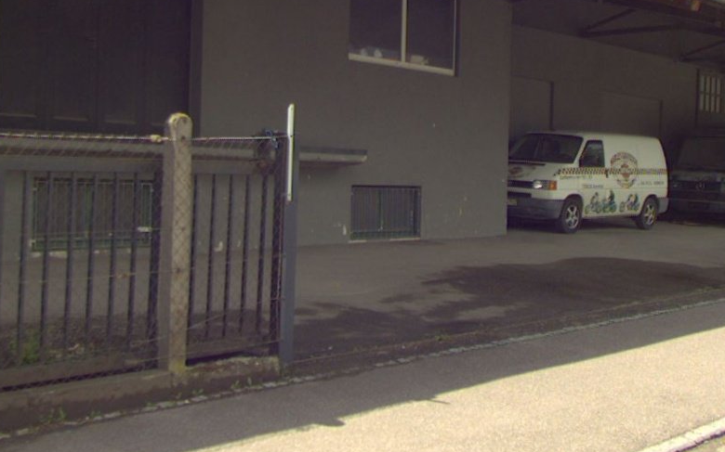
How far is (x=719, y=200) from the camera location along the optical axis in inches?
836

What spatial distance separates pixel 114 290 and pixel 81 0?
6.31 meters

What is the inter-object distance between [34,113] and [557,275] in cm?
639

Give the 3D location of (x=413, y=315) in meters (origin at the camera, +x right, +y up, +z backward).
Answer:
(0.45, -0.78, -8.43)

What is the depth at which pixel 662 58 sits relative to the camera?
2333 cm

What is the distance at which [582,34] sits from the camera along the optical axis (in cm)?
2063

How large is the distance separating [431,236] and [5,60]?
7.26m

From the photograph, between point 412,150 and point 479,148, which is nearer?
point 412,150

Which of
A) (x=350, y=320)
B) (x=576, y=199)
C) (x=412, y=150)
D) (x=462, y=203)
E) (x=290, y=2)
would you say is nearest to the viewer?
(x=350, y=320)

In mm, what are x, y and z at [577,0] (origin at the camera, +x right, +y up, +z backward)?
(4774, 4825, -20404)

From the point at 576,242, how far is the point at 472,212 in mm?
1841

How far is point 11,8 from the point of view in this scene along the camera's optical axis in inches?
396

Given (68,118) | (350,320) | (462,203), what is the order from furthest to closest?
(462,203) → (68,118) → (350,320)

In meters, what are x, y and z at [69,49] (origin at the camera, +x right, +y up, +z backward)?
(-3.42, 1.98, -10.58)

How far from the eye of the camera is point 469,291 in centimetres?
969

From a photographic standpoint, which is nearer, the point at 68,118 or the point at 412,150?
the point at 68,118

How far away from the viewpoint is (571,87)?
20.4 m

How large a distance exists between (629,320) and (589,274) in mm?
2775

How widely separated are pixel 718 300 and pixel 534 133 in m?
8.33

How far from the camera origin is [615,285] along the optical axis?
1094cm

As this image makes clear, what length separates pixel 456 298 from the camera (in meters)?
9.29

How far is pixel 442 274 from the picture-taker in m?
10.5
